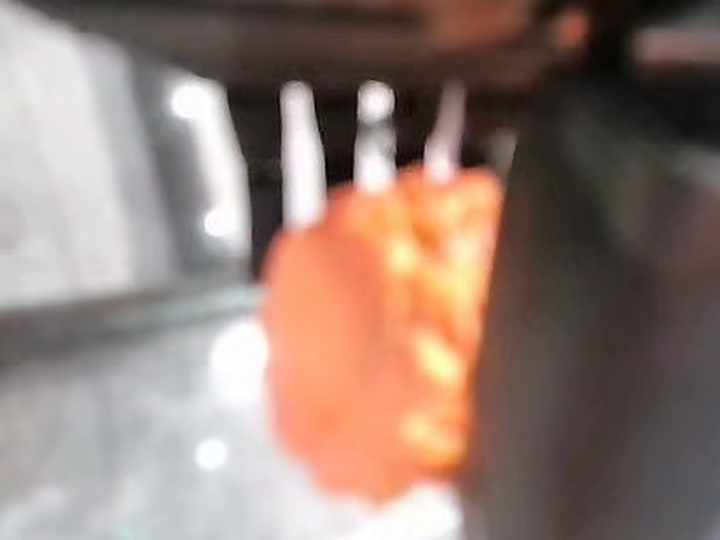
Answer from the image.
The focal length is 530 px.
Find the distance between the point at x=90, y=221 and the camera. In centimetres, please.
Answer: 59.2 centimetres
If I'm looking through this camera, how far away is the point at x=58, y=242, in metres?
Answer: 0.563 metres
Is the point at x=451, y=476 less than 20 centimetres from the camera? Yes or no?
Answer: yes
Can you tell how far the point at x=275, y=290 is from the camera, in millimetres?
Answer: 128 millimetres
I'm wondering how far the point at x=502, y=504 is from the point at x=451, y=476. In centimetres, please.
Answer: 1.8 centimetres
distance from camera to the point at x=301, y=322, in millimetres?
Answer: 120 millimetres
